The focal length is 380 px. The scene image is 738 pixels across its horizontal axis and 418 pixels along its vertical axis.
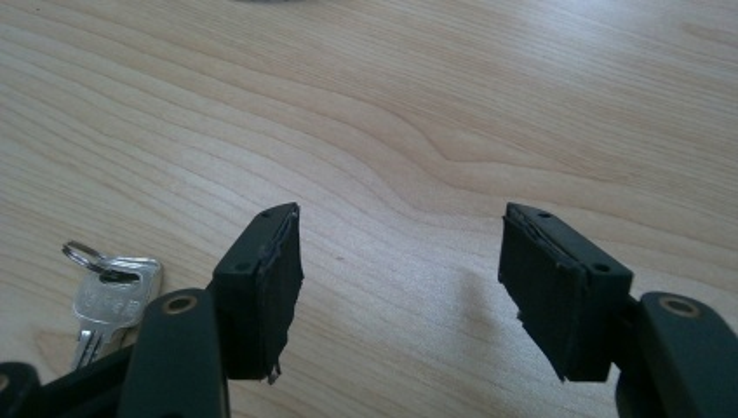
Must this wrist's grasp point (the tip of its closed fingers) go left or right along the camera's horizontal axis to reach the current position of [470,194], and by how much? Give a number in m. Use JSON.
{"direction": "right", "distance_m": 0.029}

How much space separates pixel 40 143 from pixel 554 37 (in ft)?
0.765

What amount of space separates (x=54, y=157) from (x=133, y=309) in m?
0.090

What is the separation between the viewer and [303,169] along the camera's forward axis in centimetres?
15.0

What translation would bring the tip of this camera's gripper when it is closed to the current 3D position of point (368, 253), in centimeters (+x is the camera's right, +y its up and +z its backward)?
(-0.9, -0.9, -2.2)

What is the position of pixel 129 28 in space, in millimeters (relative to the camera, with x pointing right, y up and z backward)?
(-122, 92, -191)

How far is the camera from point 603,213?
0.444 feet

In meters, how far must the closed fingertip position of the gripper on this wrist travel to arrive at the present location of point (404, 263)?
0.024

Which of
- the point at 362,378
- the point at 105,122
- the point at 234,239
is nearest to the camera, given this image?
the point at 362,378

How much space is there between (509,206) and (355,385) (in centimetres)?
7.1

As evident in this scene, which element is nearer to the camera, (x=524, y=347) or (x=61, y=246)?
(x=524, y=347)

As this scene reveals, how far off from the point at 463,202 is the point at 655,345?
87mm

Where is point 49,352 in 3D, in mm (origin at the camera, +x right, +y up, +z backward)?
(-108, -49, -127)

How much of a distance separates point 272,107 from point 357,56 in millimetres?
46

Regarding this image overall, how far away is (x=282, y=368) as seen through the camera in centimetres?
12.1

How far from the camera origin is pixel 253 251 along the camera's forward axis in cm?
7.4

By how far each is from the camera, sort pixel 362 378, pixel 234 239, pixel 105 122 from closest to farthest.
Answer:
pixel 362 378 → pixel 234 239 → pixel 105 122

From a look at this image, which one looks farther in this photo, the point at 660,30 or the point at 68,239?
the point at 660,30

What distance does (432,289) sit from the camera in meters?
0.128

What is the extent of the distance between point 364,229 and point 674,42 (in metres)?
0.160

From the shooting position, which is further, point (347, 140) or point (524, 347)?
point (347, 140)

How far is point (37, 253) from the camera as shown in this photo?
0.467ft

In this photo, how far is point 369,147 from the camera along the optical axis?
6.01 inches

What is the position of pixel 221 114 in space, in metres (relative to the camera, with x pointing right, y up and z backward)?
(-0.064, 0.041, -0.164)

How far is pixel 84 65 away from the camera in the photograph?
0.183 metres

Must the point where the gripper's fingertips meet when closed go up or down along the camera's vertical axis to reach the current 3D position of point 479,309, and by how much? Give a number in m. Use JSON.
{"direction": "down", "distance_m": 0.027}

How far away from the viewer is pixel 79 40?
0.190m
